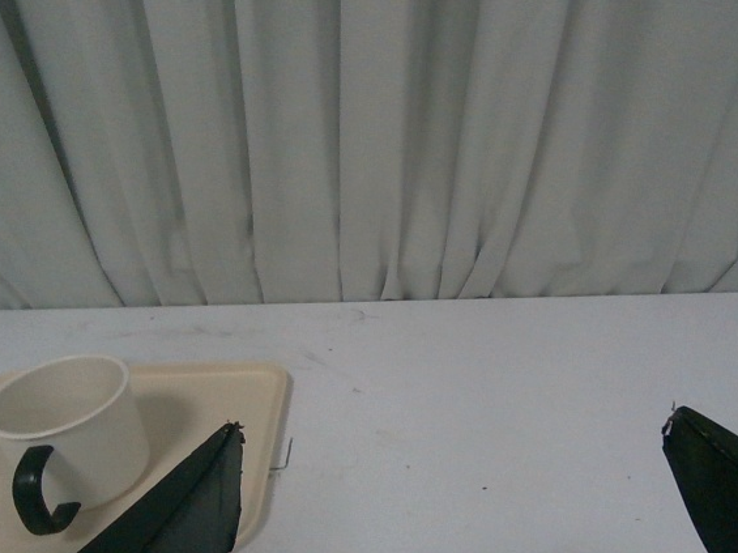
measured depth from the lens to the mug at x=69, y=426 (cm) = 34.6
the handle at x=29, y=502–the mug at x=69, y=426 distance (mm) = 50
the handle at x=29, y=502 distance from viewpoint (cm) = 31.6
